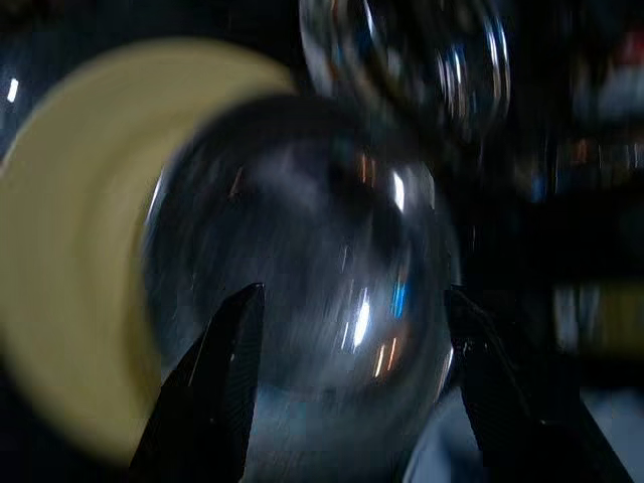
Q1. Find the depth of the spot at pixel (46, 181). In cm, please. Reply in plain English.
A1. I'd estimate 16.1 cm.

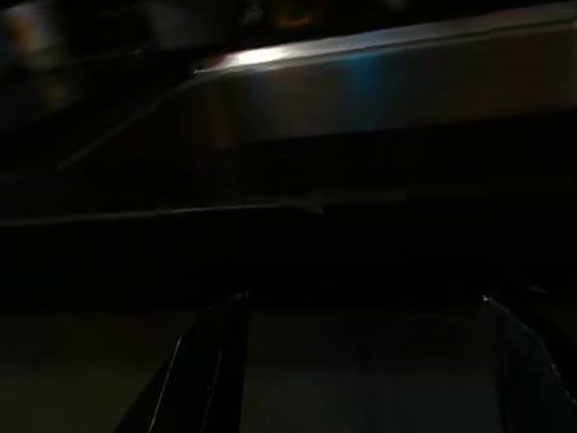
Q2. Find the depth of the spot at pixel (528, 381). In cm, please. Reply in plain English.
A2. I'd estimate 8.5 cm.

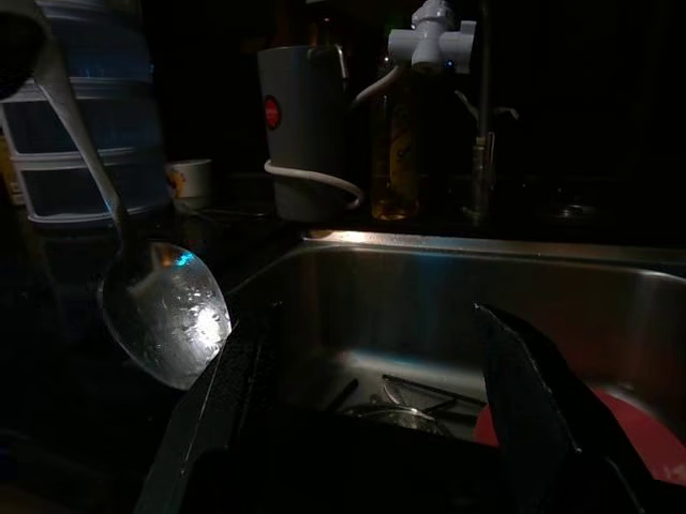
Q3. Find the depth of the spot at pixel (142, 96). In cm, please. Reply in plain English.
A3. I'd estimate 71.1 cm.

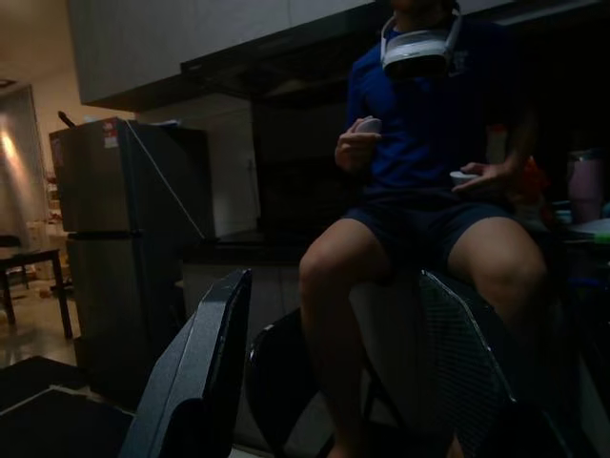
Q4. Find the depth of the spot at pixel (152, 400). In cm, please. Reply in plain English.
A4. I'd estimate 6.8 cm.

